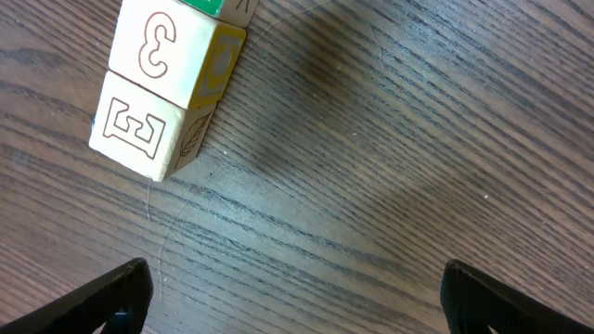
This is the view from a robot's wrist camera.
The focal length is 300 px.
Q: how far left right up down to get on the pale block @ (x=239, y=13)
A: Move 0.7 inches left and 3.0 inches up.
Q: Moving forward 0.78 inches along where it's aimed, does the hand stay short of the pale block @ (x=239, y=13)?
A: yes
